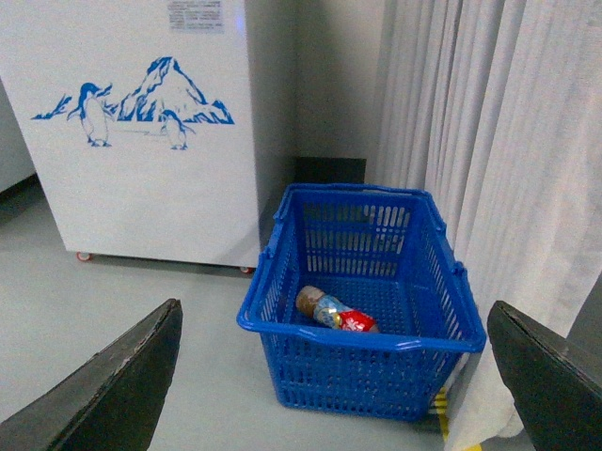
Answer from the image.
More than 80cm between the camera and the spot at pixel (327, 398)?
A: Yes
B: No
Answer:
B
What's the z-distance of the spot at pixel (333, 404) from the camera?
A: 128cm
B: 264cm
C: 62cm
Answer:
C
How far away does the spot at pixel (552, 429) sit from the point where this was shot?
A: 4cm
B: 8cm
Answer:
B
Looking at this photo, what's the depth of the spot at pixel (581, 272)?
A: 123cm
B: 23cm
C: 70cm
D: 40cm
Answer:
D
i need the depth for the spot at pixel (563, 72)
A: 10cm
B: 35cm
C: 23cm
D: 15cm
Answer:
B
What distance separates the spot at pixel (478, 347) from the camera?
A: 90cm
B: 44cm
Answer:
B
